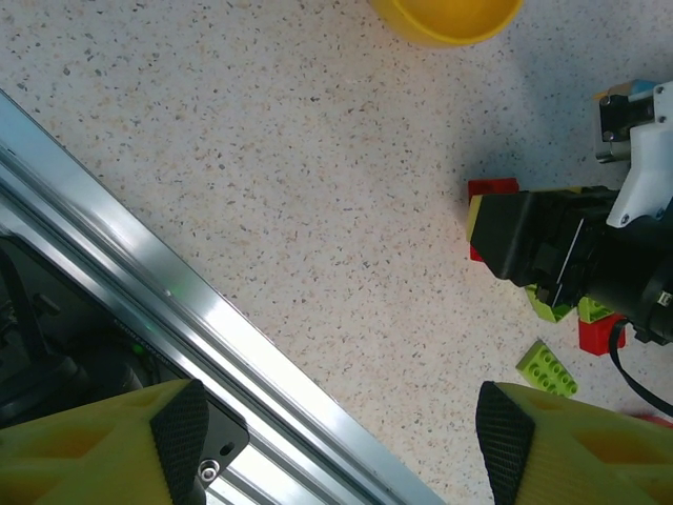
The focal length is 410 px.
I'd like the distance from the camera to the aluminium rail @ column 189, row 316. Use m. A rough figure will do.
0.27 m
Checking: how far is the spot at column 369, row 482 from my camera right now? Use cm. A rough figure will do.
34 cm
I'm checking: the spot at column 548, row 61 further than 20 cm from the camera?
yes
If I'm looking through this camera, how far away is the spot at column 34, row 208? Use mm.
232 mm
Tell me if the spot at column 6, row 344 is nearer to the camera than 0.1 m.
no
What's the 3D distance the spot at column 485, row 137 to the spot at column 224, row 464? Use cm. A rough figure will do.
31 cm
